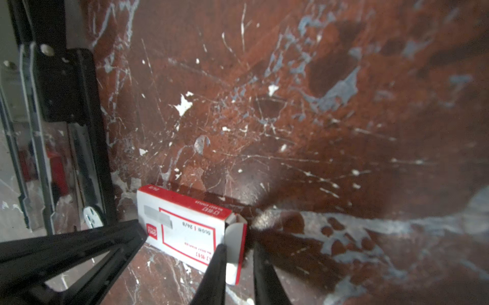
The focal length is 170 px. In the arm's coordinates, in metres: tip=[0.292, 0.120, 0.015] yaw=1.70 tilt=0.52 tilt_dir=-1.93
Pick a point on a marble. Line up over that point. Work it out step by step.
Marble: pixel (306, 113)
Where the gripper would land: (236, 251)
Error right in the picture ~ 0.029 m
Error up in the picture ~ 0.070 m
Picture right, in the arm's axes = (cos(yaw), sin(yaw)) = (cos(1.70), sin(1.70)) = (-0.129, 0.992)
Picture up, in the arm's axes = (-sin(yaw), cos(yaw)) = (-0.992, -0.129)
Move = error right * picture right + error up * picture up = 0.029 * (-0.129, 0.992) + 0.070 * (-0.992, -0.129) = (-0.073, 0.020) m
Target = tip + move = (0.292, 0.120) + (-0.073, 0.020) = (0.219, 0.140) m
Distance to move = sqrt((-0.073)**2 + 0.020**2) = 0.076 m
Lined up already (within 0.02 m)? 0.076 >= 0.02, so no
